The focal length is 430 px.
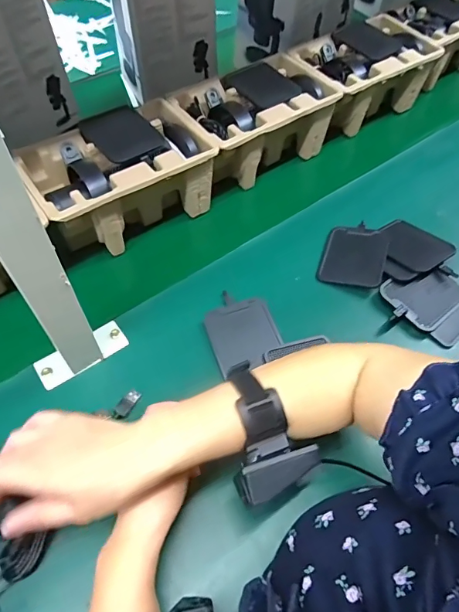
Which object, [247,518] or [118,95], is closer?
[247,518]

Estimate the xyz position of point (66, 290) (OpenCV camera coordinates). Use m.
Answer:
(-0.143, -0.013, 0.377)

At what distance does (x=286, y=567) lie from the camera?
10.51 inches

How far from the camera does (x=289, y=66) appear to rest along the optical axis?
2.232ft

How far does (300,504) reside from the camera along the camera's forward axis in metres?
0.404

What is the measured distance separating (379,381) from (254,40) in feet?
2.396

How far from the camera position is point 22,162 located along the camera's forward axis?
20.52 inches

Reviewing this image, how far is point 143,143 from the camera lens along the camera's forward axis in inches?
21.53

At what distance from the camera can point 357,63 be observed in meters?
0.678

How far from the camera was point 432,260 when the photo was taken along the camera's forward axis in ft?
1.801

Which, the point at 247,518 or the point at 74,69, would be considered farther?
the point at 74,69

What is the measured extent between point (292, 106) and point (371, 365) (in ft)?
1.424

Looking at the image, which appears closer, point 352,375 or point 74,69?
point 352,375

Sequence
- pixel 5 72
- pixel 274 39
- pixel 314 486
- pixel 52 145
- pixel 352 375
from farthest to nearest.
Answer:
pixel 274 39 > pixel 5 72 > pixel 52 145 > pixel 314 486 > pixel 352 375

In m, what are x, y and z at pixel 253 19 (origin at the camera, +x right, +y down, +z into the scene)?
(0.044, -0.519, 0.779)

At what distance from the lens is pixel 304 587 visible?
243 millimetres

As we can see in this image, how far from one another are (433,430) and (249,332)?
0.891 feet

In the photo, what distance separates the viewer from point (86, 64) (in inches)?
32.60

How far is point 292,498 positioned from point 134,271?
1.215 ft

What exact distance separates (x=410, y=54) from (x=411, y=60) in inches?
0.79

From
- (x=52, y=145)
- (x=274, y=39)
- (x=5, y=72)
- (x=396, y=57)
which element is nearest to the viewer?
(x=52, y=145)

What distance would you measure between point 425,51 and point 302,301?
1.673 feet

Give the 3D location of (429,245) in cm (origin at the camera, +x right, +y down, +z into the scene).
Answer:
(26.4, -8.0, 56.8)
